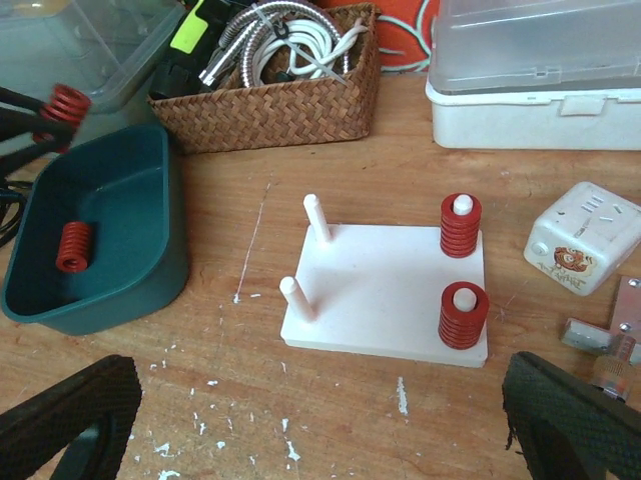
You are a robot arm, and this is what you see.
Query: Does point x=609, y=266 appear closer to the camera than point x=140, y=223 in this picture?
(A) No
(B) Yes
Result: B
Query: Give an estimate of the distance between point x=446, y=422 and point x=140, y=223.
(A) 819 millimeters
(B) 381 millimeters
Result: B
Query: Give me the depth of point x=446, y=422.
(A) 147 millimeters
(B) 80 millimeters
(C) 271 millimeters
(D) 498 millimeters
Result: C
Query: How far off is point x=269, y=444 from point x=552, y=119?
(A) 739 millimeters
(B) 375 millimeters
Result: B
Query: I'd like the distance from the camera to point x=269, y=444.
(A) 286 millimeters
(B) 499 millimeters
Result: A
